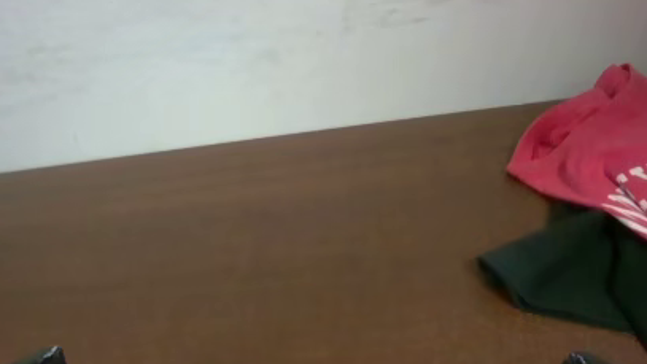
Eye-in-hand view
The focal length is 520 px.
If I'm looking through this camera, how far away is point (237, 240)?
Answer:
approx. 45.4 centimetres
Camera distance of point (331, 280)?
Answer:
approx. 38.7 centimetres
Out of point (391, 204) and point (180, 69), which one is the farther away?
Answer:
point (180, 69)
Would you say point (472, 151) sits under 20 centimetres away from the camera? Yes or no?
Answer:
no
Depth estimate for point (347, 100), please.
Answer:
approx. 61.7 centimetres
